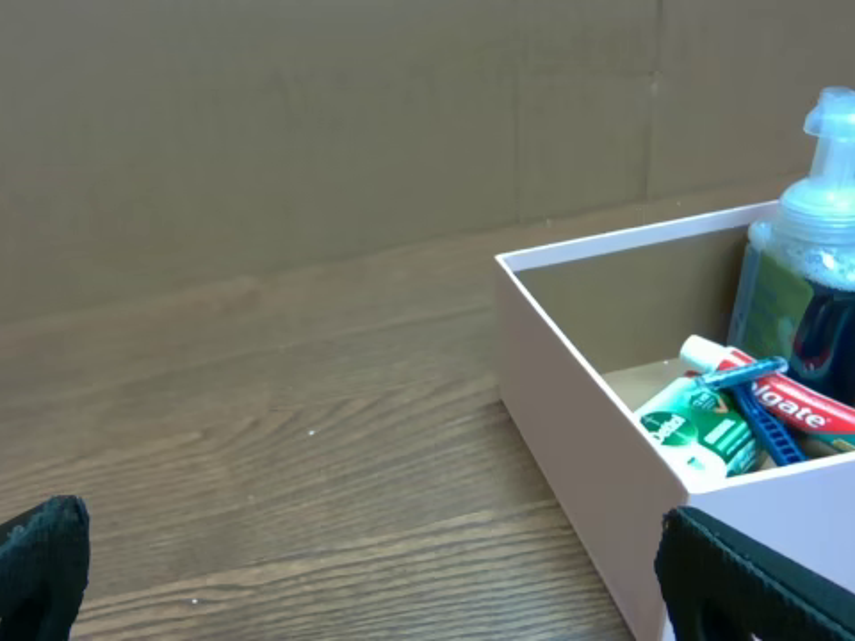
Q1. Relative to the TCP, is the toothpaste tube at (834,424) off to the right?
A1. Yes.

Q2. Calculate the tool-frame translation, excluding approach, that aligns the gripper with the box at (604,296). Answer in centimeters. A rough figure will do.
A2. Right by 14cm, down by 7cm.

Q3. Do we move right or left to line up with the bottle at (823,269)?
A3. Right.

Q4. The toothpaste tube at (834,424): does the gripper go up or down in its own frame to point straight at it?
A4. Down.

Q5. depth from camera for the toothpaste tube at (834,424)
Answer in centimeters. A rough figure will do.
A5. 28cm.

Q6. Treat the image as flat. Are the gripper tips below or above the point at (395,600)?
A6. Above.

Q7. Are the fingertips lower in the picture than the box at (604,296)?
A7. Yes.

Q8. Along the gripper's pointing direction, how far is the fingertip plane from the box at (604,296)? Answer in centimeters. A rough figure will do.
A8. 25cm.

